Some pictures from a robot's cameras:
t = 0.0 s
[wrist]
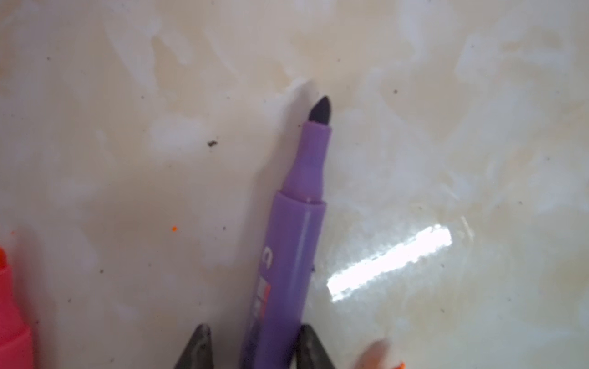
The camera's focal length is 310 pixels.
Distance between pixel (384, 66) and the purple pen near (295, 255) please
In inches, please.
2.3 in
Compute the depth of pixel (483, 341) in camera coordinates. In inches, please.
4.5 in
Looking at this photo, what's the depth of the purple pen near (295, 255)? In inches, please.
3.3 in
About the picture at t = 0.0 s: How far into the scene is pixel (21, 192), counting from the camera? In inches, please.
3.2 in
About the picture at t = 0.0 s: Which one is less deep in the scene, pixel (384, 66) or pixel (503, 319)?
Pixel (384, 66)
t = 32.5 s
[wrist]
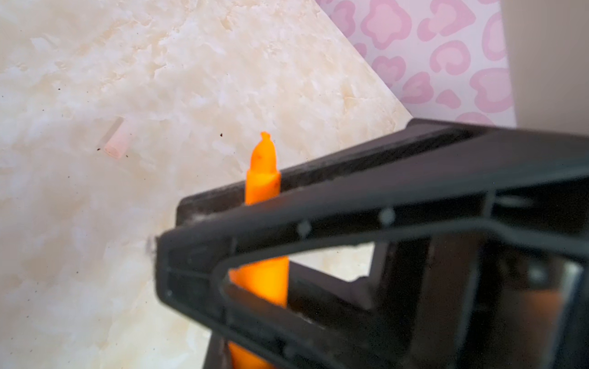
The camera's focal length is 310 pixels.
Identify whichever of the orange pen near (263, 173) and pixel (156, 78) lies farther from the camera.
Pixel (156, 78)
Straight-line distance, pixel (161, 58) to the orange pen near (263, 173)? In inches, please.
12.1 in
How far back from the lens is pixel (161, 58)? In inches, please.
12.3 in
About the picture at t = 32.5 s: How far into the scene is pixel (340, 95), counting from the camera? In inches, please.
18.7 in
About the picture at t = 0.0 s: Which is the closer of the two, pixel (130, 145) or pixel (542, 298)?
Pixel (130, 145)
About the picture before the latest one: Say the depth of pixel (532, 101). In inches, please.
4.0 in
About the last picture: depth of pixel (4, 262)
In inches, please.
7.0 in
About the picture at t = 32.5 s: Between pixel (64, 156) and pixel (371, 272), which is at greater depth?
Pixel (64, 156)
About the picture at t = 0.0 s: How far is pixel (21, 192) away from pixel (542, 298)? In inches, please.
6.6 in
